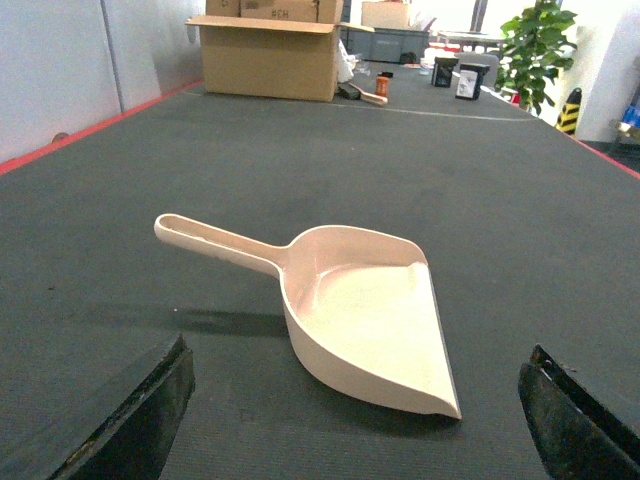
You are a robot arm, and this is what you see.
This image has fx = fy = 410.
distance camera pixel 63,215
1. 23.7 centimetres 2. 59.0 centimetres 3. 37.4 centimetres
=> 2. 59.0 centimetres
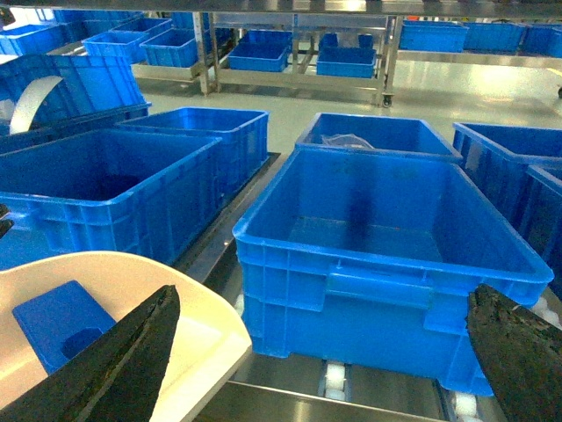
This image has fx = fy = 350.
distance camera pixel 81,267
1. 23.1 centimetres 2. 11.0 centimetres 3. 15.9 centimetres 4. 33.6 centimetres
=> 4. 33.6 centimetres
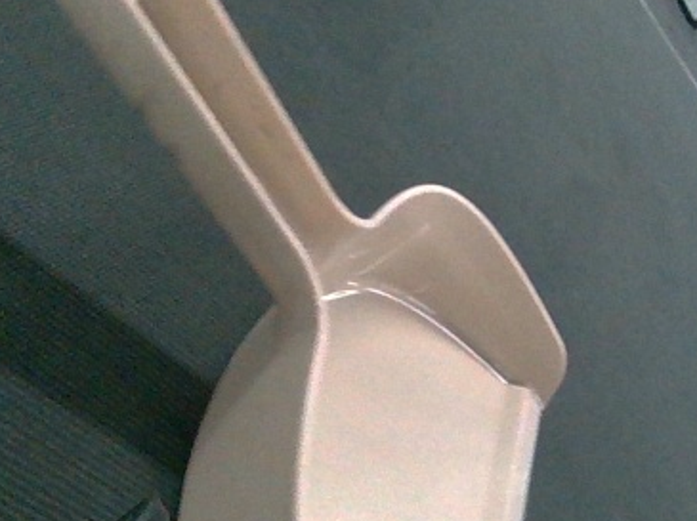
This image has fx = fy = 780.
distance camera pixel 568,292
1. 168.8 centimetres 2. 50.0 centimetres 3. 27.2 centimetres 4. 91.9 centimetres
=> 2. 50.0 centimetres
